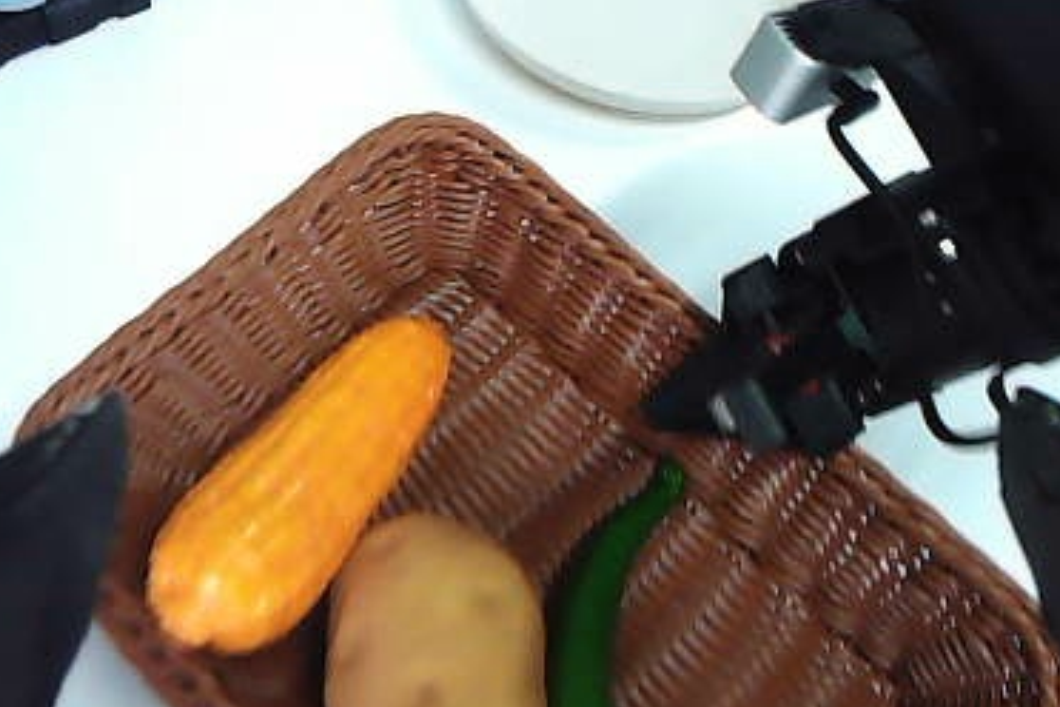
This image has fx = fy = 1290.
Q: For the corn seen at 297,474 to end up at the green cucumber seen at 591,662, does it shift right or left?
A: right
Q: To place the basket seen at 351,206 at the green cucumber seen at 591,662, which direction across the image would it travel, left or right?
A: right
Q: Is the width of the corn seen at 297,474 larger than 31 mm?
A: yep
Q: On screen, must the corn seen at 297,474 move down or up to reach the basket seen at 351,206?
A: up
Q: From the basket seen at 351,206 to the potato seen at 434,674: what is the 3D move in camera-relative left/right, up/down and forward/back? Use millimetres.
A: 41 right, then 132 down, then 102 back
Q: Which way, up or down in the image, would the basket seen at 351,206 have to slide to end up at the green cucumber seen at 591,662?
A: down
